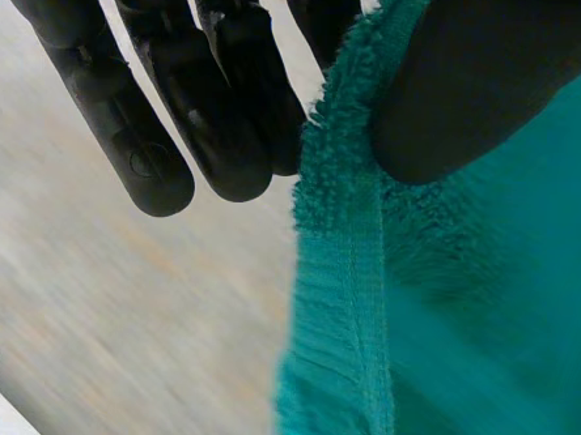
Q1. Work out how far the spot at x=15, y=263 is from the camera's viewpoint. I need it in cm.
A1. 60.5 centimetres

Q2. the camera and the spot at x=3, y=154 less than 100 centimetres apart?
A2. yes

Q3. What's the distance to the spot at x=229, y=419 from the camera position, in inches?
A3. 21.5 inches

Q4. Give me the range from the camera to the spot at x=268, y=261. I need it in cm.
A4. 57.2 centimetres

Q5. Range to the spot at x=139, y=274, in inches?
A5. 23.0 inches

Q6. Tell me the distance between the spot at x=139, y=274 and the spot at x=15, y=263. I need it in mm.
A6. 155 millimetres

